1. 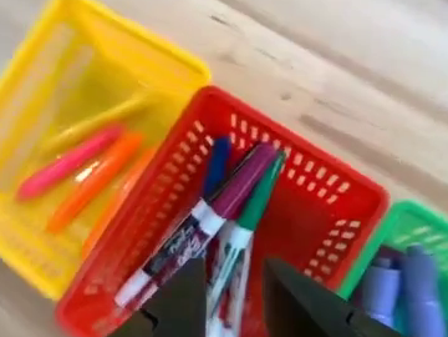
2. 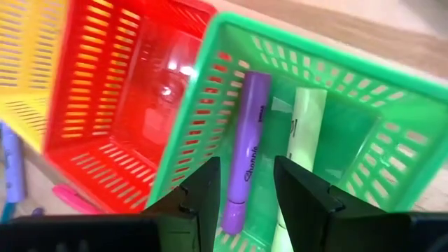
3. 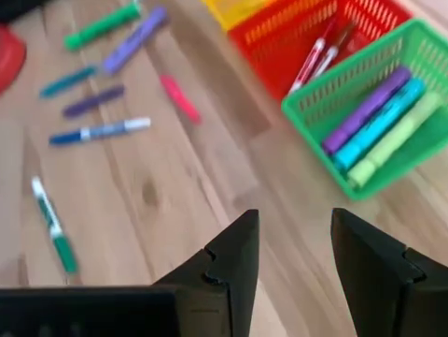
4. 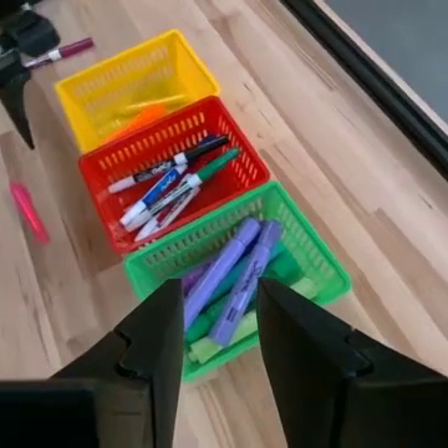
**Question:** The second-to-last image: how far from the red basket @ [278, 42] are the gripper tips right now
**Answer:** 29.6 cm

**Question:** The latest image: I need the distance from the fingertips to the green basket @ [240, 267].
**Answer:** 25.2 cm

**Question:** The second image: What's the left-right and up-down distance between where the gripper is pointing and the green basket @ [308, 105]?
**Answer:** Right by 3.8 cm and up by 1.9 cm

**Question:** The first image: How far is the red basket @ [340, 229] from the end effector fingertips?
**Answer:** 13.7 cm

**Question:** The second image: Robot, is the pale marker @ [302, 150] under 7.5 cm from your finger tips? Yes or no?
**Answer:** Yes

